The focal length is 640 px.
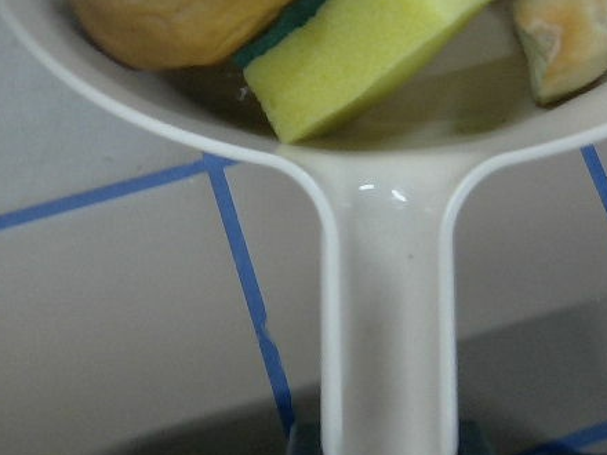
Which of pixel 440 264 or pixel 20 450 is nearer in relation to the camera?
pixel 440 264

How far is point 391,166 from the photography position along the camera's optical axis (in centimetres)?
15.0

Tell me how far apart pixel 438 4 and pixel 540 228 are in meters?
0.249

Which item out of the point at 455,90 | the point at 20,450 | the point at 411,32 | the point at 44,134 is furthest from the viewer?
the point at 44,134

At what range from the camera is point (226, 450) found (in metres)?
0.376

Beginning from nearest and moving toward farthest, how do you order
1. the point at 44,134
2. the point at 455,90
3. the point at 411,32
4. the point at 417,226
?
the point at 417,226, the point at 411,32, the point at 455,90, the point at 44,134

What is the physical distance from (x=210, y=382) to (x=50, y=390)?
0.094m

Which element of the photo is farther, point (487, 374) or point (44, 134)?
point (44, 134)

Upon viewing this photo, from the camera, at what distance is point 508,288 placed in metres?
0.394

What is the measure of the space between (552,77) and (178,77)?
125 millimetres

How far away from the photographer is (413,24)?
0.191 metres

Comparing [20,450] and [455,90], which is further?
[20,450]

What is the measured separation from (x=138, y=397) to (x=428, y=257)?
0.284m

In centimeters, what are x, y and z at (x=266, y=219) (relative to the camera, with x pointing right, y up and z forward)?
(-2.3, 0.5, 40.9)

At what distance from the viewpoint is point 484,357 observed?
0.384 meters

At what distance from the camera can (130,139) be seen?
0.424 m

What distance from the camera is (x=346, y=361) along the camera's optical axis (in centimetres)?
14.7

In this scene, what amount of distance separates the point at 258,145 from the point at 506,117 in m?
0.089

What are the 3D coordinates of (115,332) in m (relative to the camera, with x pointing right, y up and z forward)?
(-0.114, -0.064, 0.393)

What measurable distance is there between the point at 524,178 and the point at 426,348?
295mm

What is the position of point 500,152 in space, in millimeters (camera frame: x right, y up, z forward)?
(51, 20, 165)

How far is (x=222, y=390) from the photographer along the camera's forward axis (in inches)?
15.12

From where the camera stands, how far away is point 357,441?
14.4 centimetres
